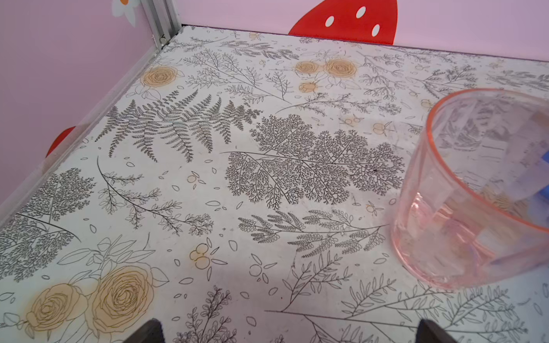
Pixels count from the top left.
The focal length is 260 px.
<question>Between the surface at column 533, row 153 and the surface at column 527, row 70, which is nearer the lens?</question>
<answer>the surface at column 533, row 153</answer>
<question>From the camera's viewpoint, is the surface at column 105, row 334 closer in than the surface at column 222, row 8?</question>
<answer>yes</answer>
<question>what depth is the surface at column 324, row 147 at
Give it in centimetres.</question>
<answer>24.2 centimetres</answer>
